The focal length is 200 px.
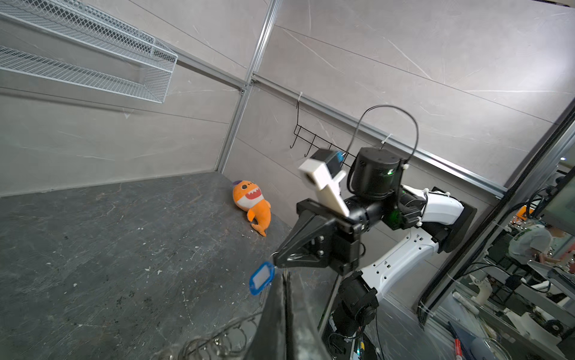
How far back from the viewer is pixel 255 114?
0.97 metres

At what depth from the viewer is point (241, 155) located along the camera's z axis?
3.352 ft

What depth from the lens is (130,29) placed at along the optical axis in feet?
1.60

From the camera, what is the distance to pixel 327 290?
0.63m

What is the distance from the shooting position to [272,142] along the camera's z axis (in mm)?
940

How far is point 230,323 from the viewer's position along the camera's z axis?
404 mm

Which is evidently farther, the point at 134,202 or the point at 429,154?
the point at 429,154

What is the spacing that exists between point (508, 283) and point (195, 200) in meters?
1.01

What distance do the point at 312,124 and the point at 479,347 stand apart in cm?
88.6

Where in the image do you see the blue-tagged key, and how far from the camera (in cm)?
(262, 278), 25.1 cm

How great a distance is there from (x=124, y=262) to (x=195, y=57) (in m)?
0.59

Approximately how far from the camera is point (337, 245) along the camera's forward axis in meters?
0.27

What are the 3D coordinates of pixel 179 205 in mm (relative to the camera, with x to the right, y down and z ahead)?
(-363, 108, 674)

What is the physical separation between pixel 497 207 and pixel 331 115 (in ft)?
1.88

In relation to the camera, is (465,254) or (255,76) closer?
(465,254)

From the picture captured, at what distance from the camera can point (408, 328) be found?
63.7 cm

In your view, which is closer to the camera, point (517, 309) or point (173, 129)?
point (173, 129)

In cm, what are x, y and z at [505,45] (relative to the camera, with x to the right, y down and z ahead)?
(63.1, -33.7, 57.9)
